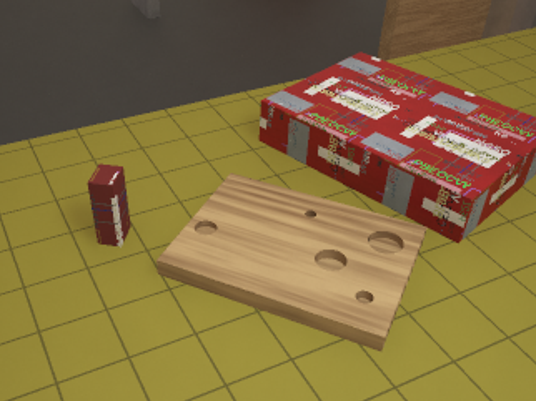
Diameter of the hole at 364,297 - 1.2 cm
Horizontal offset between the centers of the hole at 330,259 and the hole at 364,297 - 3.9 cm
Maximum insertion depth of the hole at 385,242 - 0.6 cm
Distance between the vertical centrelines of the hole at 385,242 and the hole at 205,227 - 12.7 cm
